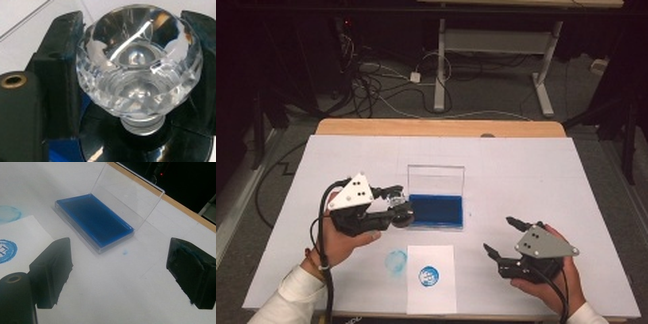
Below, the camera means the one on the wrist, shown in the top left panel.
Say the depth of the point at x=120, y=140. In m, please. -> Estimated at 0.10m.
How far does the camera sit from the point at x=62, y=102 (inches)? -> Roughly 3in.
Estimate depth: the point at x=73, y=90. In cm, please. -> I'd say 8cm.
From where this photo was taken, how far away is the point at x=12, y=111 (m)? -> Looks like 0.07m.
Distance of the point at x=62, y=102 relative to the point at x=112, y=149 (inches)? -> Estimated: 1in.
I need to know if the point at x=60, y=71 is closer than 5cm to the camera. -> Nope.
